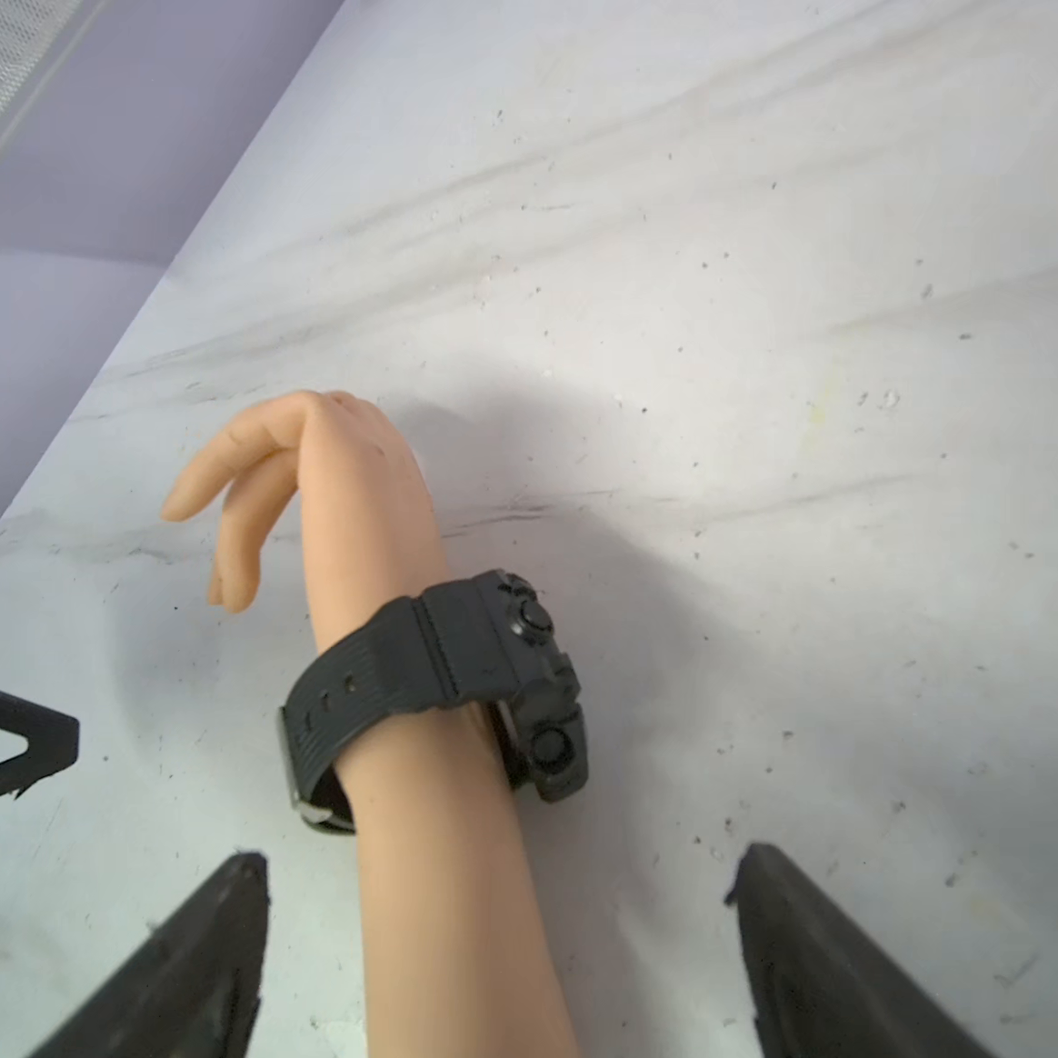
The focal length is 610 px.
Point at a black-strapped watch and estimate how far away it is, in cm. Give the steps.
Pixel: (460, 645)
Endpoints: (279, 723), (576, 677)
Apparent size = √((576 − 279)² + (723 − 677)²) = 301 px
Real size ≈ 7.0 cm
Depth = focal length × real size / apparent size = 610 × 7.0 / 301 = 14.2 cm
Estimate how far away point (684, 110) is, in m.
0.25
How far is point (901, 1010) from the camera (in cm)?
6.3
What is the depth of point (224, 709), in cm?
26.1
